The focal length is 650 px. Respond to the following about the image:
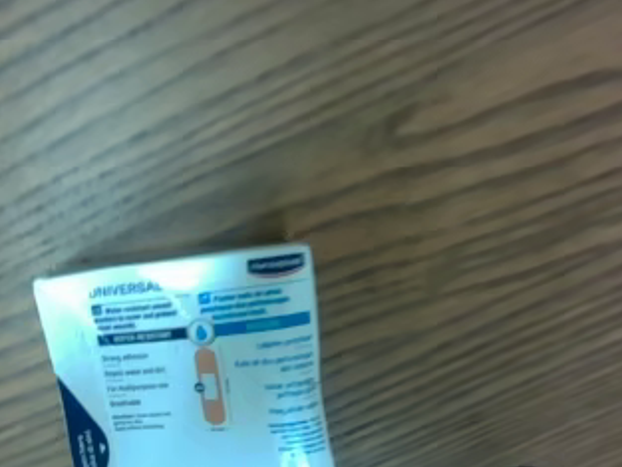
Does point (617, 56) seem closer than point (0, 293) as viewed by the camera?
No

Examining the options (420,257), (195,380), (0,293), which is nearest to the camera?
(195,380)

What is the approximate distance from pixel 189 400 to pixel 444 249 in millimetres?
101

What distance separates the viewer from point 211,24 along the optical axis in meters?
0.208

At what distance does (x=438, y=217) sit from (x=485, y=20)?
0.210 ft

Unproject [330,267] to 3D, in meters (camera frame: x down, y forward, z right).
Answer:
(0.012, 0.224, 0.006)

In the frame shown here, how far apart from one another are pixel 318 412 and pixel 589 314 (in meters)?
0.108

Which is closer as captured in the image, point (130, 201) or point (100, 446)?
point (100, 446)

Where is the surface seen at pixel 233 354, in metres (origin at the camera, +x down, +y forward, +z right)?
(0.034, 0.181, -0.022)

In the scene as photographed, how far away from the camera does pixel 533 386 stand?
0.241 m

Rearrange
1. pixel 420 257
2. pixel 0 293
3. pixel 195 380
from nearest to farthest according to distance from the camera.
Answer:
pixel 195 380 → pixel 0 293 → pixel 420 257

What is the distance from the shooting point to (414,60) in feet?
0.726

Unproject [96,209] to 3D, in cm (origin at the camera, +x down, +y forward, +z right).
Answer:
(-0.8, 20.8, -7.2)

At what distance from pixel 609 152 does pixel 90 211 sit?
0.172m

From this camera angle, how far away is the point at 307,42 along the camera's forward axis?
0.704ft

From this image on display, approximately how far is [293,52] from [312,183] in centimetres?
4.3

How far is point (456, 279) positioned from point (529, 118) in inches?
2.24

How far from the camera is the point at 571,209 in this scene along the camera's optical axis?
0.236 metres

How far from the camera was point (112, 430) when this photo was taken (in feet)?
0.603

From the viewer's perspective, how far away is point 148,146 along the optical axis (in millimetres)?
209

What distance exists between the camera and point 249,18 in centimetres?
21.0

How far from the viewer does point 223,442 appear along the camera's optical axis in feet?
0.606

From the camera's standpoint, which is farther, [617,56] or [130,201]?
[617,56]
